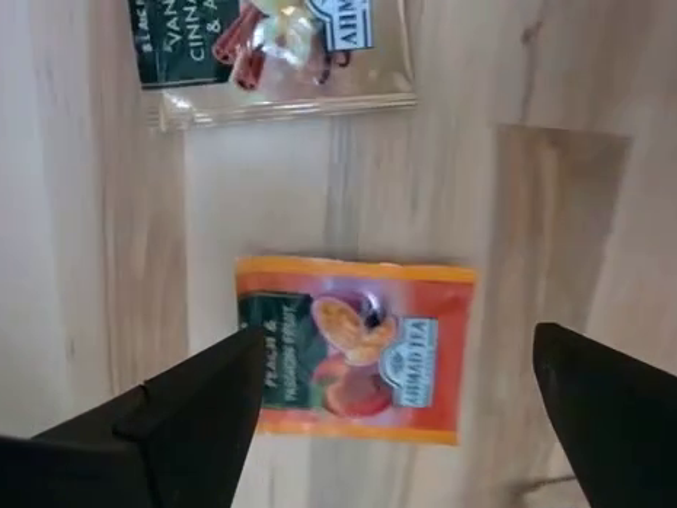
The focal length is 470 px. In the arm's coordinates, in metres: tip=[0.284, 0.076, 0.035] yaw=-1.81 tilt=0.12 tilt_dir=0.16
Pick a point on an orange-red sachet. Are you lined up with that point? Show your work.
Orange-red sachet: at (355, 350)
Going straight down, the gripper lands at: (398, 296)
Offset right in the image ≈ -0.014 m
Offset up in the image ≈ -0.019 m
Image right, in the arm's axes = (cos(yaw), sin(yaw)) = (cos(-1.81), sin(-1.81)) = (-0.237, -0.972)
Image up, in the arm's axes = (-sin(yaw), cos(yaw)) = (0.972, -0.237)
Move = offset right · image right + offset up · image up = -0.014 · (-0.237, -0.972) + (-0.019) · (0.972, -0.237) = (-0.015, 0.018) m
New position = tip + move = (0.284, 0.076) + (-0.015, 0.018) = (0.269, 0.094) m
Length of the move = √((-0.015)² + 0.018²) = 0.023 m
Lined up (within 0.02 m)? 0.023 ≥ 0.02, so no
